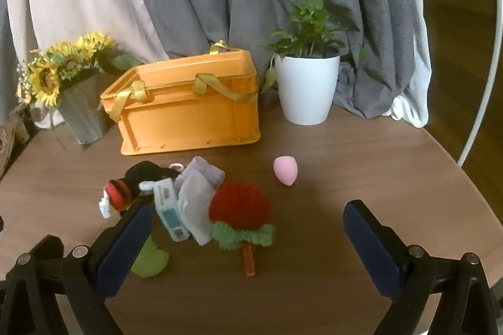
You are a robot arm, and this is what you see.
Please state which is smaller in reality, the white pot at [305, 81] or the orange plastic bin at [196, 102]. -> The white pot
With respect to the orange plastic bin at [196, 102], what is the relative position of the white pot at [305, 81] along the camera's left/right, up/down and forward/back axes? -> Right 200 mm, then up 46 mm, then forward 35 mm
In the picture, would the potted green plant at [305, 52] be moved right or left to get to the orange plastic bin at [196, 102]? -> Left
